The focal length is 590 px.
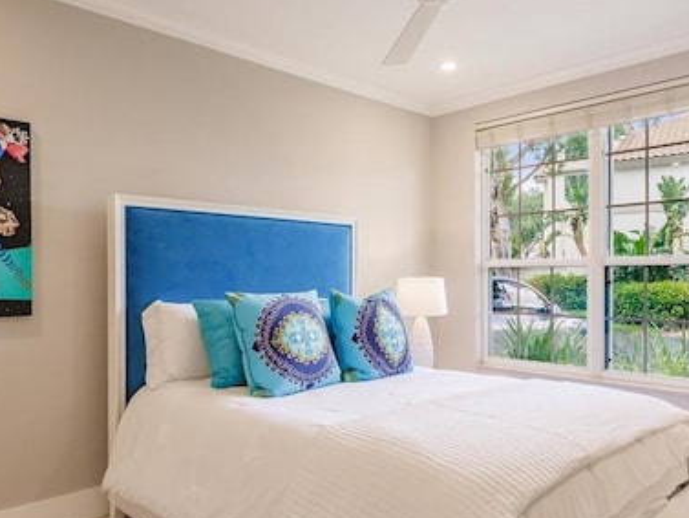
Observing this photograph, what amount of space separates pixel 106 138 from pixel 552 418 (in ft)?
8.12

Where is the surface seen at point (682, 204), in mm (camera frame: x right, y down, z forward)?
(2034, -327, 3467)

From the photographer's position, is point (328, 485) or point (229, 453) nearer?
point (328, 485)

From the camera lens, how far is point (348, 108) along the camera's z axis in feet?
13.8

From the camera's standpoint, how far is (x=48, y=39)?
9.49 ft

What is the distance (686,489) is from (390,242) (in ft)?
8.87

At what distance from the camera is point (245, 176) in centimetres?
360

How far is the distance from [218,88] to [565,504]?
113 inches

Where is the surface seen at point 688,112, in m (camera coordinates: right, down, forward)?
(2.04, -0.86, 3.45)

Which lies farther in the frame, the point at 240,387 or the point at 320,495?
the point at 240,387

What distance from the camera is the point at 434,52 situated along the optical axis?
11.9 ft

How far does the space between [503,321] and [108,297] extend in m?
2.78

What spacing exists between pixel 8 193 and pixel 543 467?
8.19 feet

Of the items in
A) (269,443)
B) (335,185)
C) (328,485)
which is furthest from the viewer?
(335,185)

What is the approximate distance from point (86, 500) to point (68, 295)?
101cm

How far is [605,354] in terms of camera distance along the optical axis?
12.4 ft

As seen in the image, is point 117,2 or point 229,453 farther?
point 117,2

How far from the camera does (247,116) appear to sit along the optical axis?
3623 millimetres

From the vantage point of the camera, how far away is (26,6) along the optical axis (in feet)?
9.30

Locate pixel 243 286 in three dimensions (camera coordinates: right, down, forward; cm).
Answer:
(-56, 16, 332)

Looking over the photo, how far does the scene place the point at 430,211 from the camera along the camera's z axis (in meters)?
4.76

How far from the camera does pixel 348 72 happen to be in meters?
4.00

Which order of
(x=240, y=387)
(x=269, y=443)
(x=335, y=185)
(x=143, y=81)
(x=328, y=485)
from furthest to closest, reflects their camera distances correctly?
1. (x=335, y=185)
2. (x=143, y=81)
3. (x=240, y=387)
4. (x=269, y=443)
5. (x=328, y=485)
